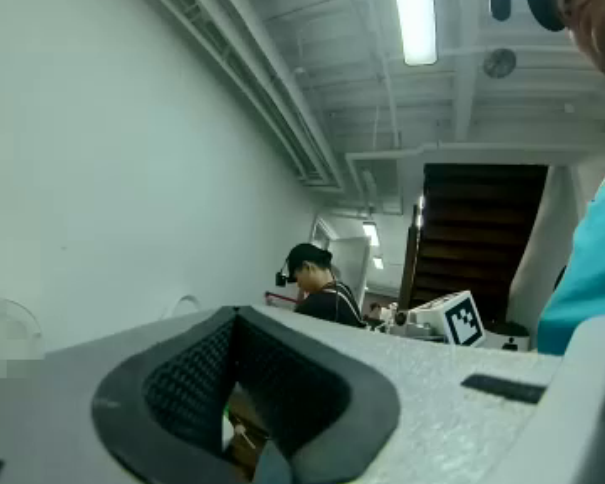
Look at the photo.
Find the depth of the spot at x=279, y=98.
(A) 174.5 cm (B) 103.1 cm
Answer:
A
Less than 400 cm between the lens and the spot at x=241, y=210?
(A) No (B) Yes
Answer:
B
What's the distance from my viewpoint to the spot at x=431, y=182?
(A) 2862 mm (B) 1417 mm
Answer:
A
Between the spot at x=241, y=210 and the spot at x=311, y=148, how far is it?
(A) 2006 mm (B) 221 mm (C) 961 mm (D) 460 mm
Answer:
C
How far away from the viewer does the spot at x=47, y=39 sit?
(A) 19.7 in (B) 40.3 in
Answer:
A
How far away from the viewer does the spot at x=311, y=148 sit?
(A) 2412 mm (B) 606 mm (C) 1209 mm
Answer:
A
